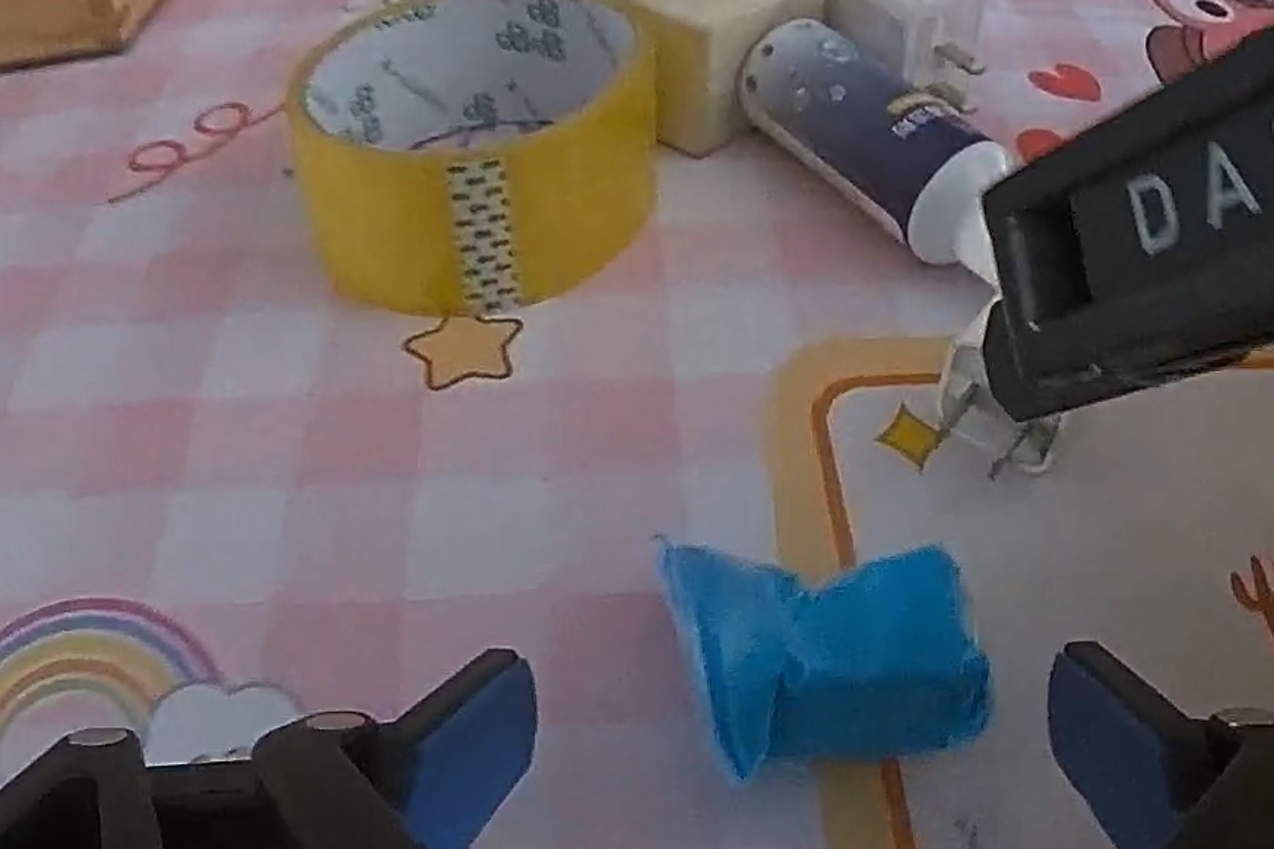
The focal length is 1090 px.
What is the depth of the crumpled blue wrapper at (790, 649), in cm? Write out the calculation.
Actual size: about 4.3 cm
Edge pixels: (690, 665), (969, 623)
Size in the image = sqrt((969 - 690)^2 + (665 - 623)^2) = 282 px
Depth = focal length * actual size / size in the image = 1090 * 4.3 / 282 = 16.6 cm
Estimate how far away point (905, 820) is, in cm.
16.6
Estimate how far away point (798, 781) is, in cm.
17.0
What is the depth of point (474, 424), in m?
0.21
